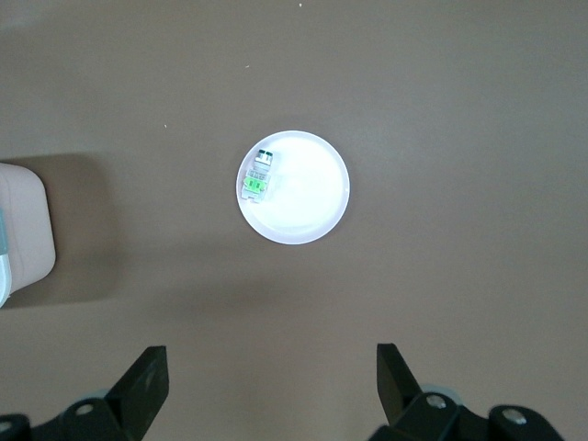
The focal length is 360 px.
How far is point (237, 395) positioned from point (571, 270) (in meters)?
0.62

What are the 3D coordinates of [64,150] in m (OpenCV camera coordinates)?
(-0.392, -0.122, 0.597)

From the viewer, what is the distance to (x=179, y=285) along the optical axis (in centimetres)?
61.6

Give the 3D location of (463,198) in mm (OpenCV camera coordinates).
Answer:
(278, -39, 589)

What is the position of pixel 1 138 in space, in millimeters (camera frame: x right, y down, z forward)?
(-500, -142, 597)

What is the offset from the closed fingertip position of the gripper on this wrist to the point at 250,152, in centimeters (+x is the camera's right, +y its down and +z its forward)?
(-6.3, -17.3, 41.1)

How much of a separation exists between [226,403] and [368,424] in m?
0.26

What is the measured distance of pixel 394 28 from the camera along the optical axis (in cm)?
56.4

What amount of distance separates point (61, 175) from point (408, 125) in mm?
590

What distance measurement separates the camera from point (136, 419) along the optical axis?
12.0cm

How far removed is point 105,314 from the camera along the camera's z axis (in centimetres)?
62.5

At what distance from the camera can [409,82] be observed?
57.2cm

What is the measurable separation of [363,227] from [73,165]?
50.3 cm

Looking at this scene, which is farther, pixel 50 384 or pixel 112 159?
pixel 50 384

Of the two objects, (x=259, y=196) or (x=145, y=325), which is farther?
(x=145, y=325)

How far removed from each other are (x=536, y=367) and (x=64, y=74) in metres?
0.95

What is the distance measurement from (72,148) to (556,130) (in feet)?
2.64

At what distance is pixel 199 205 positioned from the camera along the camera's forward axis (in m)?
0.60

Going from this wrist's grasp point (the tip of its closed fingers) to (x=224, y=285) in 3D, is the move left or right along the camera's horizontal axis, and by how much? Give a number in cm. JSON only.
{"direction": "left", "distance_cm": 11.3}

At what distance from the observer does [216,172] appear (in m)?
0.59

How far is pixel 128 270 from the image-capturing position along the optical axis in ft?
2.02

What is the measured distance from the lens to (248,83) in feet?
1.90

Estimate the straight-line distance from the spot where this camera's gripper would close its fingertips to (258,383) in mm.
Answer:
524

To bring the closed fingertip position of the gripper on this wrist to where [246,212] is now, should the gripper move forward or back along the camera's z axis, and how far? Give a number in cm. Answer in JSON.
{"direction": "forward", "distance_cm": 42.4}
